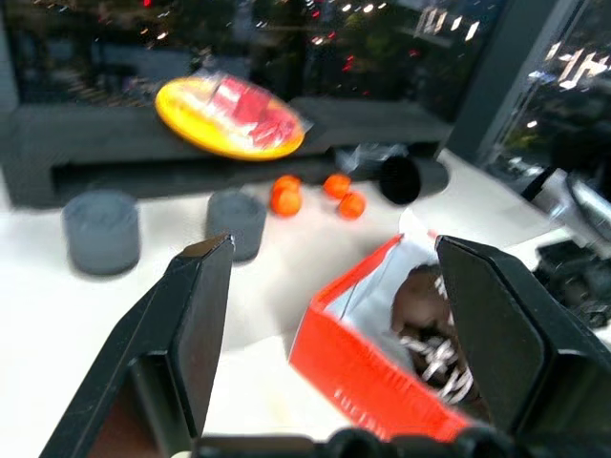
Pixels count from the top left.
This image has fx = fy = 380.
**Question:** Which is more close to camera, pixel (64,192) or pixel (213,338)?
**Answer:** Pixel (213,338).

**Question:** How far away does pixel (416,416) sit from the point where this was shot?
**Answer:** Approx. 25.7 centimeters.

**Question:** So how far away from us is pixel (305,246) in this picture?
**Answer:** Approx. 46.7 centimeters.

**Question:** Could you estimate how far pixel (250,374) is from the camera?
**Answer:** Approx. 31.6 centimeters.

